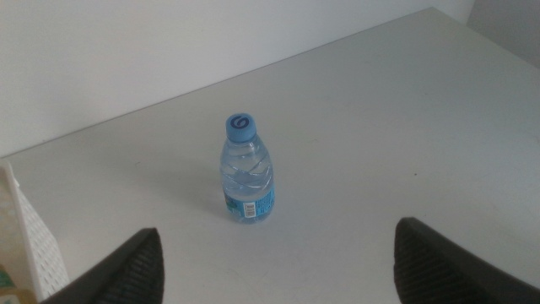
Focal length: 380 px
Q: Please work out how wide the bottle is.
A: 61 millimeters.
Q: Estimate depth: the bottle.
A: 431 millimeters.
